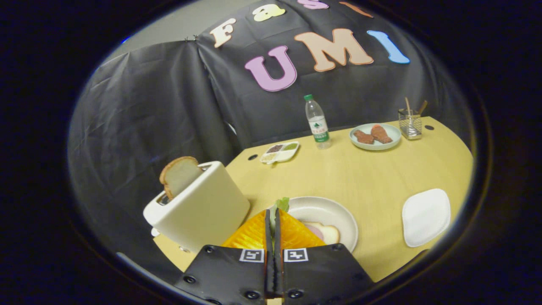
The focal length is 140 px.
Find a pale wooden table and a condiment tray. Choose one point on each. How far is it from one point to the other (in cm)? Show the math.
Pale wooden table: pixel (381, 178), depth: about 27.3 cm
Condiment tray: pixel (279, 153), depth: about 62.0 cm
Gap in the image plane: about 26.2 cm
Depth gap = 62.0 - 27.3 = 34.7 cm
Total distance = sqrt(gap in the image plane^2 + depth gap^2) = sqrt(26.2^2 + 34.7^2) = 43.5 cm
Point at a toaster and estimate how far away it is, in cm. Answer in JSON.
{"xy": [203, 208], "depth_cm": 21.5}
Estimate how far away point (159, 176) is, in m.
0.57
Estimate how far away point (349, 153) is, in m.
0.44
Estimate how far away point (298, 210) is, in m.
0.28
